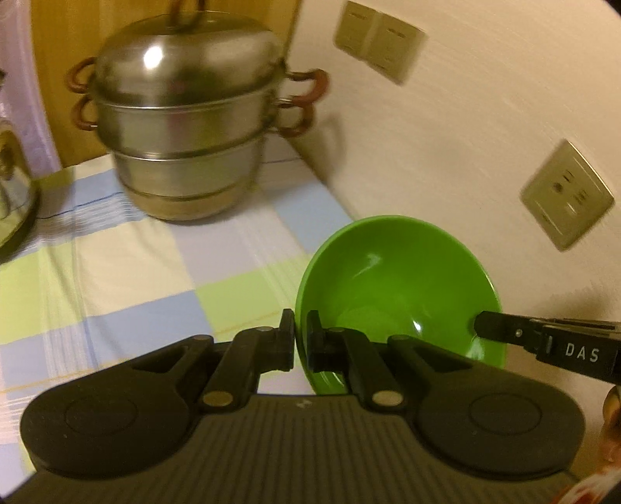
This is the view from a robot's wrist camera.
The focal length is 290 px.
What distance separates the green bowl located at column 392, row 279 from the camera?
Approximately 20.7 centimetres.
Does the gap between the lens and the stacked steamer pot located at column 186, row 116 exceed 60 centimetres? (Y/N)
N.
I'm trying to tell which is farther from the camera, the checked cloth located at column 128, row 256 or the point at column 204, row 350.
The checked cloth located at column 128, row 256.
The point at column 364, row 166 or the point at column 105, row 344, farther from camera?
The point at column 364, row 166.
